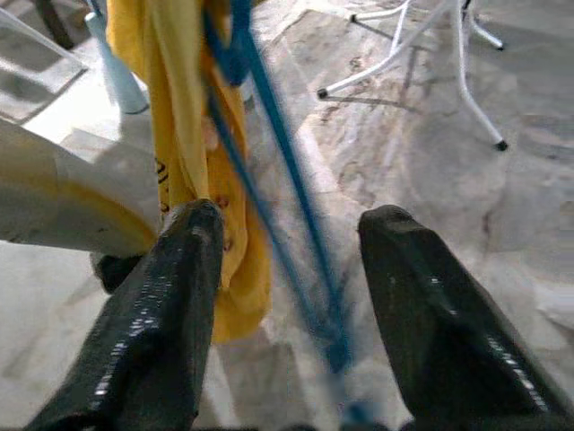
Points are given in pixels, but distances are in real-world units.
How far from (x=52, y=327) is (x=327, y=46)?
123.4 centimetres

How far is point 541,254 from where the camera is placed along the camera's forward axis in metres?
0.906

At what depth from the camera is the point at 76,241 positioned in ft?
1.261

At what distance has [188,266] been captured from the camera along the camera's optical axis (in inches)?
2.69

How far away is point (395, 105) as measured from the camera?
3.883ft

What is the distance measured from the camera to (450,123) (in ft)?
3.761

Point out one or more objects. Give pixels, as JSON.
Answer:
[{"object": "blurred hanger", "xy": [286, 147]}]

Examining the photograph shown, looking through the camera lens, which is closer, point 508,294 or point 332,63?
point 508,294

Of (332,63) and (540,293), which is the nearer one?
(540,293)

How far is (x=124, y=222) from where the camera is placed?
0.415 meters

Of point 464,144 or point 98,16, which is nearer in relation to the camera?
point 98,16

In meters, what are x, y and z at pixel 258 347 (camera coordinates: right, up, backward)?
(-0.059, -0.295, -0.794)

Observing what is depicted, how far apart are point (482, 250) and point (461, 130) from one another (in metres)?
0.418

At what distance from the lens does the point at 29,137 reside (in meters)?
0.312

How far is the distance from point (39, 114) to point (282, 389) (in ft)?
3.555

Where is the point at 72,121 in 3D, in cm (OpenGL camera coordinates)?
(-65.8, 28.1, -111.6)

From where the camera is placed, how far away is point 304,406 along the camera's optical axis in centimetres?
73.6

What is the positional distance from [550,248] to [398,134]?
0.504m
